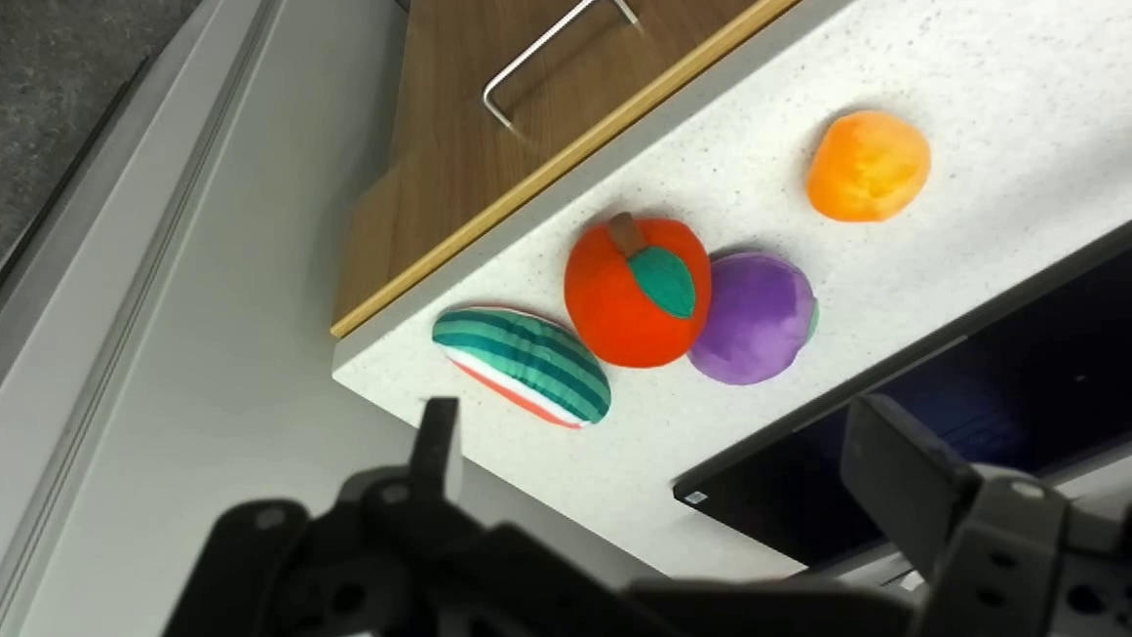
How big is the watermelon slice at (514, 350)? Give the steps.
True span ~ 12.1 cm
Edges: (449, 308), (607, 410)
Span in the image = sqrt((607 - 449)**2 + (410 - 308)**2) = 188 px
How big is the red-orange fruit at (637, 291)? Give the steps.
True span ~ 7.8 cm
Edges: (637, 218), (637, 368)
Span in the image = 368 - 218 = 150 px
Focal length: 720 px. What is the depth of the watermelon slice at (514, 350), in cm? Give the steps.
Depth = focal length * true span / span in the image = 720 * 12.1 / 188 = 46.3 cm
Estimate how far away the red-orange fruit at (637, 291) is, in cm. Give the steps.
Depth = focal length * true span / span in the image = 720 * 7.8 / 150 = 37.4 cm
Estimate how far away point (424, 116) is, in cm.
71.3
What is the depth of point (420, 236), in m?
0.492
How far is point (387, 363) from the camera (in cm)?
49.7
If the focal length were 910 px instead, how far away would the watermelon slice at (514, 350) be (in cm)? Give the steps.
Depth = focal length * true span / span in the image = 910 * 12.1 / 188 = 58.6 cm
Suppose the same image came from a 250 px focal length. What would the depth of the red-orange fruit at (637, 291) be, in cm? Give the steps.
Depth = focal length * true span / span in the image = 250 * 7.8 / 150 = 13.0 cm
